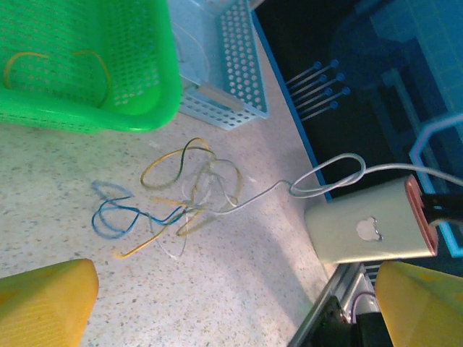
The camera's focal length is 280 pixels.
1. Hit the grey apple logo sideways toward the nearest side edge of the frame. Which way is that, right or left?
right
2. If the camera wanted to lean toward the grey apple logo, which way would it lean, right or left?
right
